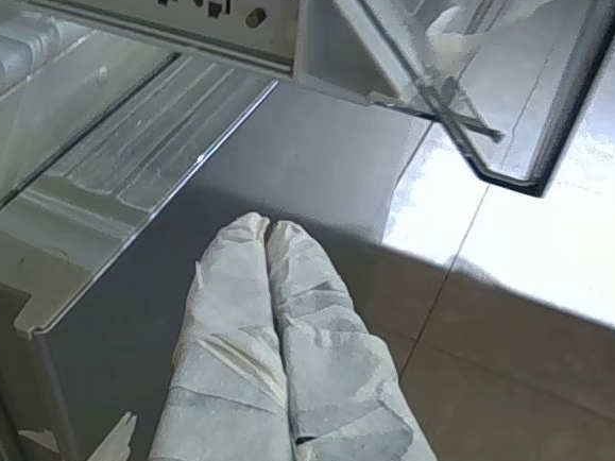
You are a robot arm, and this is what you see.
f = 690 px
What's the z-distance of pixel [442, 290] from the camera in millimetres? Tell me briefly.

About 1271 mm from the camera.

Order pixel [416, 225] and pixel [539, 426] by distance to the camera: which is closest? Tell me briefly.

The nearer one is pixel [539, 426].

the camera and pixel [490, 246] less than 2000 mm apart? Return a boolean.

True

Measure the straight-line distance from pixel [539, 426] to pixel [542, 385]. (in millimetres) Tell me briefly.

Around 78 mm, point to point.

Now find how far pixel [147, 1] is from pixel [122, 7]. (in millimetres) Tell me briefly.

About 10 mm, straight-line.

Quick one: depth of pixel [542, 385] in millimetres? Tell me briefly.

Looks like 1158 mm.

